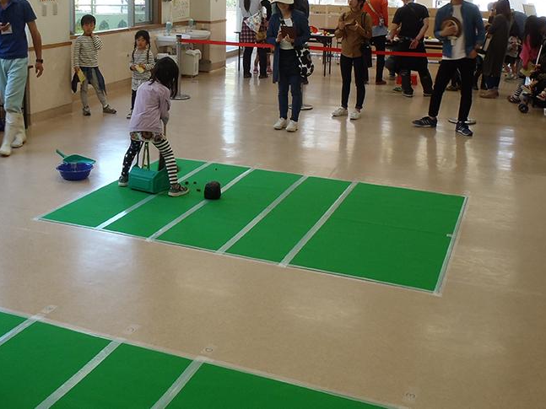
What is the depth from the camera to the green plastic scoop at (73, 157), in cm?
659.2
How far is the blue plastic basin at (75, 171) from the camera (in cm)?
639.8
